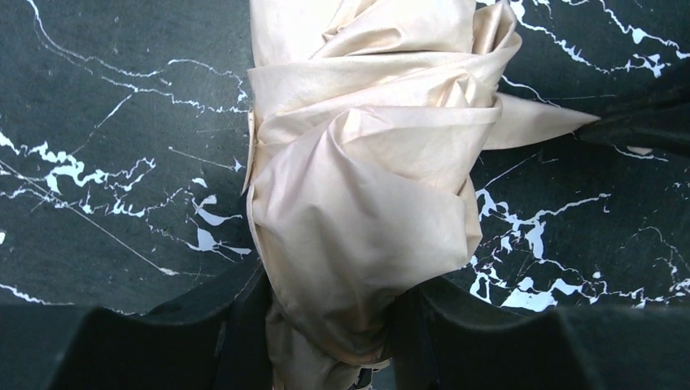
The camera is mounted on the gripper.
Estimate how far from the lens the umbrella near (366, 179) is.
78 millimetres.
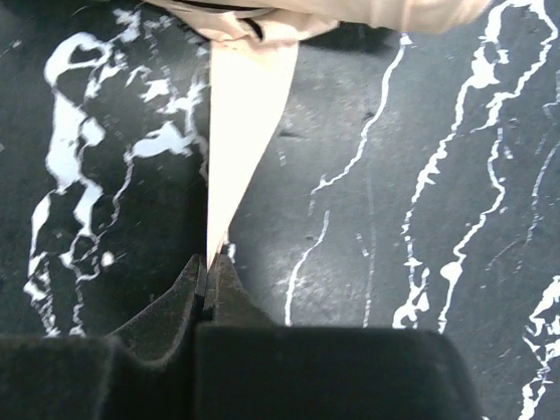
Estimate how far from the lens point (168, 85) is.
140 millimetres.
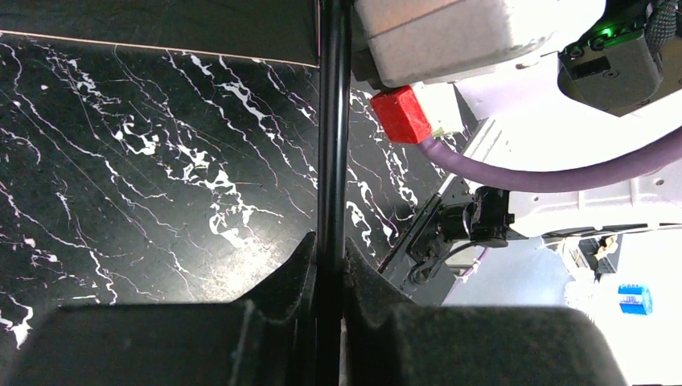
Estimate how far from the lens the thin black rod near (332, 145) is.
95 millimetres.
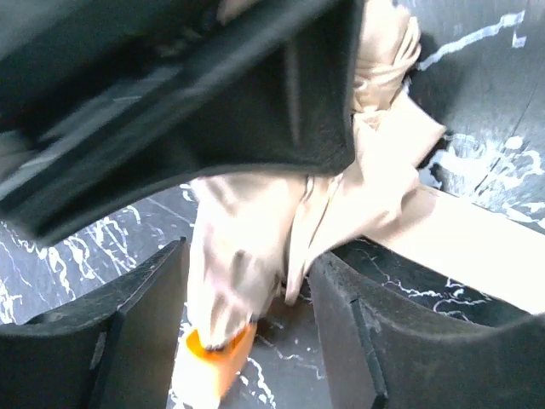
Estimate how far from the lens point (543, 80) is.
128 millimetres.
